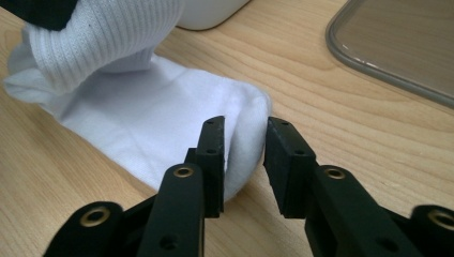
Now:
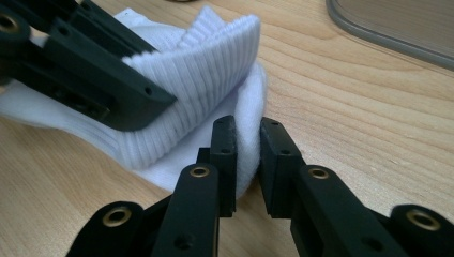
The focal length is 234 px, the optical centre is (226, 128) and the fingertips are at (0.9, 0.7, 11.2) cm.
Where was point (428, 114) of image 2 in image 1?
[415, 141]
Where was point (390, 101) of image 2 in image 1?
[381, 128]
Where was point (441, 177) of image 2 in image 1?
[426, 198]
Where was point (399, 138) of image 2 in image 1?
[390, 162]
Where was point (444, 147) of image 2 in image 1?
[429, 171]
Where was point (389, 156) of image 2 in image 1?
[380, 179]
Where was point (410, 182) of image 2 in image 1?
[399, 202]
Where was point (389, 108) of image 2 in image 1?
[381, 135]
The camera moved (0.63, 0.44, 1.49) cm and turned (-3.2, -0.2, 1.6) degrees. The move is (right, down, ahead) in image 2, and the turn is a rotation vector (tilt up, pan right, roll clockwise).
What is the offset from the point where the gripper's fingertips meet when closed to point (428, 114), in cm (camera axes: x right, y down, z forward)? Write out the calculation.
In image 1: (415, 141)
Lens distortion: small
Corrected for the turn = (415, 141) rotated by (3.2, 0.2, -1.6) degrees = (416, 123)
Disparity in x = 416 - 428 = -12 px
Pixels from centre = 416 - 226 = 190 px
Depth = (focal length · move right - pixels from centre · move ahead) / disparity = (234 · 0.63 - 190 · 1.49) / (-12) = (147.42 - 283.1) / (-12) = -135.68 / (-12) = 11.3 cm
Right of the camera = (x - centre x) · depth / focal length = (428 - 226) · 11.3 / 234 = 9.8 cm
Down from the camera = (y - centre y) · depth / focal length = (114 - 128) · 11.3 / 234 = -0.7 cm
From the fingertips = (right, down, depth) - fingertips = (9.8, -0.7, 11.3) - (0.9, 0.7, 11.2) = (8.9, -1.4, 0.1) cm
Between the fingers? no
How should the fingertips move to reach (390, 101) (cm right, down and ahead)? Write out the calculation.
In image 1: (381, 128)
Lens distortion: small
Corrected for the turn = (381, 128) rotated by (3.2, 0.2, -1.6) degrees = (382, 111)
Disparity in y = 111 - 101 = 10 px
Pixels from centre = 111 - 128 = -17 px
Depth = (focal length · move down - pixels from centre · move ahead) / disparity = (234 · 0.44 - (-17) · 1.49) / 10 = (102.96 - (-25.33)) / 10 = 128.29 / 10 = 12.8 cm
Right of the camera = (x - centre x) · depth / focal length = (390 - 226) · 12.8 / 234 = 9.0 cm
Down from the camera = (y - centre y) · depth / focal length = (101 - 128) · 12.8 / 234 = -1.5 cm
From the fingertips = (right, down, depth) - fingertips = (9.0, -1.5, 12.8) - (0.9, 0.7, 11.2) = (8.1, -2.2, 1.6) cm
Between the fingers? no
